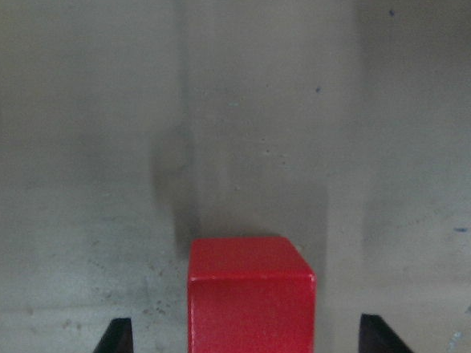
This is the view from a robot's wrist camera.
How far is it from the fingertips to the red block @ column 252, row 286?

3.2 cm

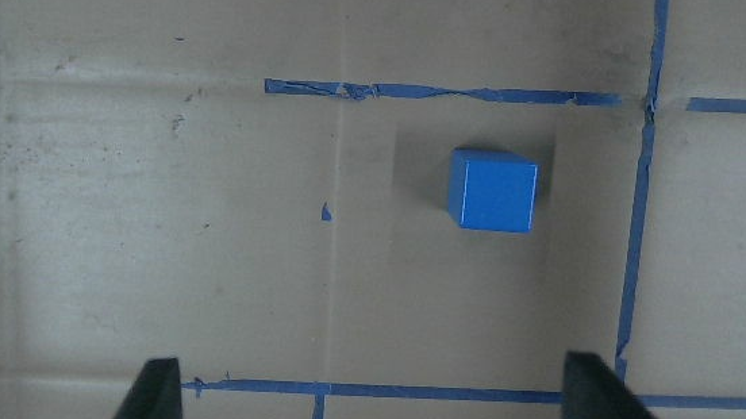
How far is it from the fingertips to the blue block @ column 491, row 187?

28.9 cm

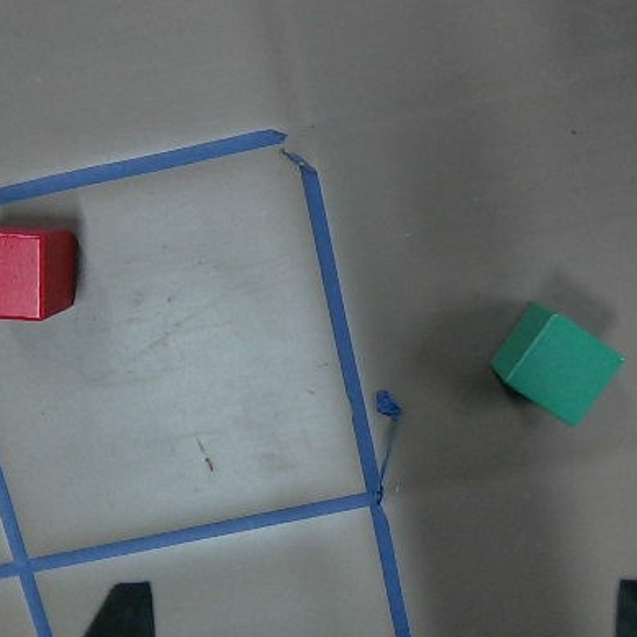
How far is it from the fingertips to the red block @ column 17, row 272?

33.2 cm

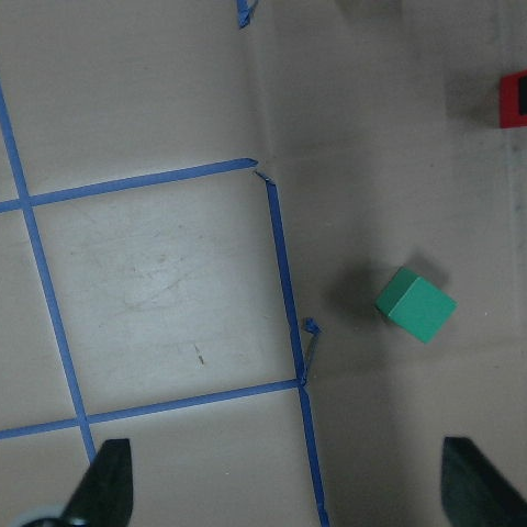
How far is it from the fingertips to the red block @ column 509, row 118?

44.3 cm

